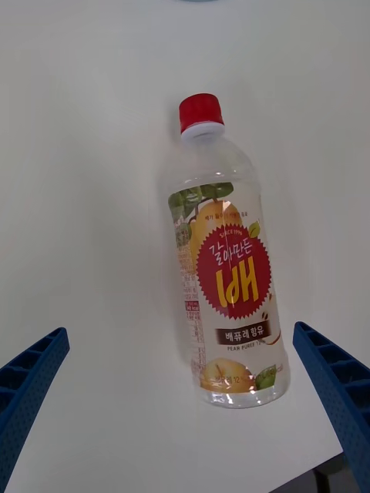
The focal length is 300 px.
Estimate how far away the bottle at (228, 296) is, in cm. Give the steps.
True size ≈ 20.6 cm
Edges: (196, 95), (246, 407)
Size in the image = √((246 − 196)² + (407 − 95)²) = 316 px
Distance from the camera = focal length × true size / size in the image = 300 × 20.6 / 316 = 19.6 cm
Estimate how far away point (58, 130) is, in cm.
25.6
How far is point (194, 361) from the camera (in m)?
0.203
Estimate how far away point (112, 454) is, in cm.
22.7
